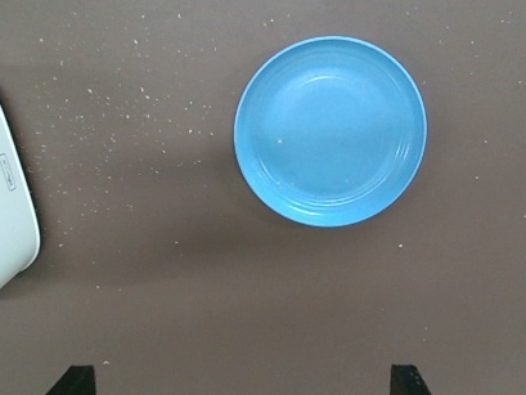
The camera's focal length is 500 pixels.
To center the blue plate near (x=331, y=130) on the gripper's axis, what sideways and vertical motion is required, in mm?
right 67 millimetres and up 89 millimetres

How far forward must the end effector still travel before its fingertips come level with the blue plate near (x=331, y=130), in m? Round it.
0.37 metres

